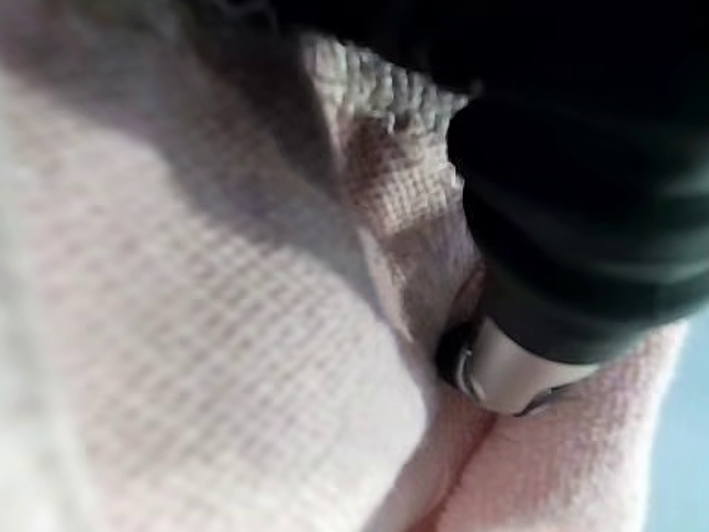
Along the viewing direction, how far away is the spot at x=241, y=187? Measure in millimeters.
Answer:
About 86 millimeters.
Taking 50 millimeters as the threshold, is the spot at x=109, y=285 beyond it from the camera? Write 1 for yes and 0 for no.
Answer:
1
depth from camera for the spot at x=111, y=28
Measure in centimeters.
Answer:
About 7.2 centimeters.
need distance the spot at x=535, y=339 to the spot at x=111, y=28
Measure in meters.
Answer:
About 0.082 meters.
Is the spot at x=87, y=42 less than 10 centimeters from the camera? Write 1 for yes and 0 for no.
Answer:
1
